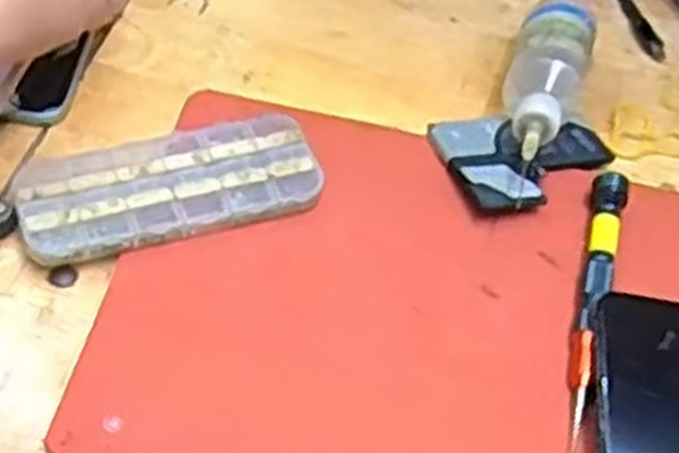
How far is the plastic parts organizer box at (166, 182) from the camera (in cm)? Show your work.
Opposite edges: (18, 222), (315, 156)
Actual size parallel to the image plane ≈ 12.9 cm
Size in the image = √((315 − 18)² + (222 − 156)²) = 304 px
Focal length ≈ 990 px
Distance = focal length × actual size ÷ size in the image = 990 × 12.9 ÷ 304 = 42.0 cm
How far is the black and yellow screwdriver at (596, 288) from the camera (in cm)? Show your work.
Opposite edges: (617, 172), (572, 440)
Actual size parallel to the image plane ≈ 10.7 cm
Size in the image = √((617 − 572)² + (440 − 172)²) = 272 px
Distance = focal length × actual size ÷ size in the image = 990 × 10.7 ÷ 272 = 38.9 cm
